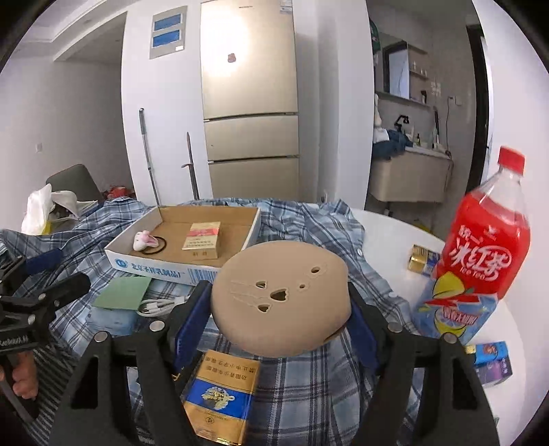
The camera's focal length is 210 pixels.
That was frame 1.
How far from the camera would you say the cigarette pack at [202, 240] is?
About 331 mm.
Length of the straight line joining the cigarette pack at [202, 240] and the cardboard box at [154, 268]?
About 95 mm.
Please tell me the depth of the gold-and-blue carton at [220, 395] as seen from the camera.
About 129 mm.
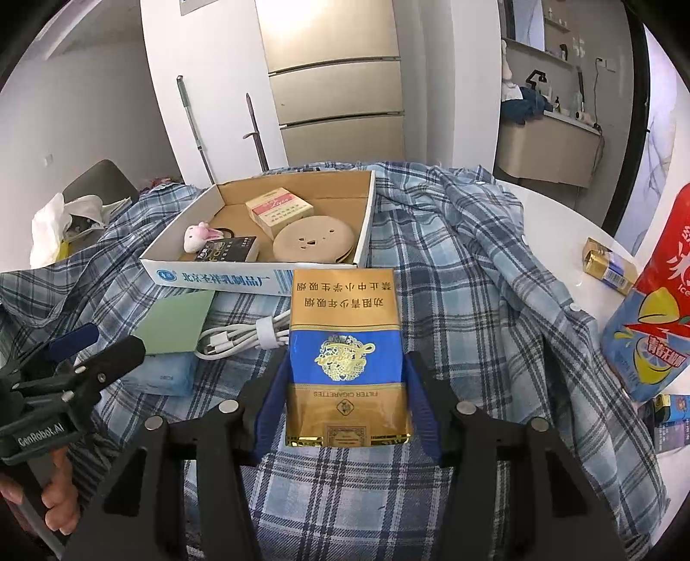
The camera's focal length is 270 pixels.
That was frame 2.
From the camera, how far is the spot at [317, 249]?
About 243 mm.
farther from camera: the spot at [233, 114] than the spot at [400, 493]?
Yes.
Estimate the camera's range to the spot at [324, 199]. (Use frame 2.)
About 341 mm.
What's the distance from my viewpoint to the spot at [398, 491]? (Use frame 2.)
About 114 mm.
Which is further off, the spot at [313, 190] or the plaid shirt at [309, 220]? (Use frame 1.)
The spot at [313, 190].
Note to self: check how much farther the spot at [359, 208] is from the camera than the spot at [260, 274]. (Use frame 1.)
About 1299 mm.
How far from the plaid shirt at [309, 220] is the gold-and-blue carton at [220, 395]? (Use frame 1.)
About 288 mm.
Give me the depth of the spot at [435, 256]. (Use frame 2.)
About 244 mm.
